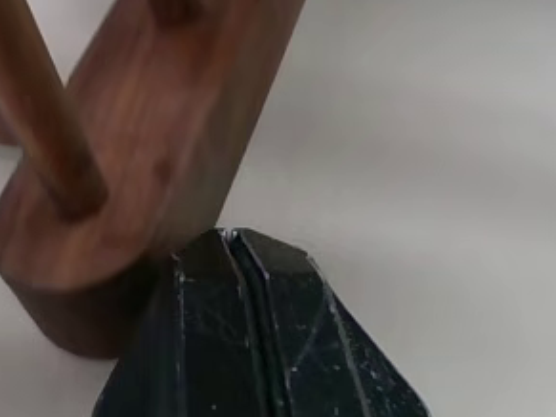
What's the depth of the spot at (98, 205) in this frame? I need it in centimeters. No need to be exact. around 9 cm
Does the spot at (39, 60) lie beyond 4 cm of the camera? yes
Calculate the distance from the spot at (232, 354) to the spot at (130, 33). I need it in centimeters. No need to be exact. around 6 cm
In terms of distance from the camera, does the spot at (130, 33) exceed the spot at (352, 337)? yes
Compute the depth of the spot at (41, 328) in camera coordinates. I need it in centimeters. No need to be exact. around 10 cm
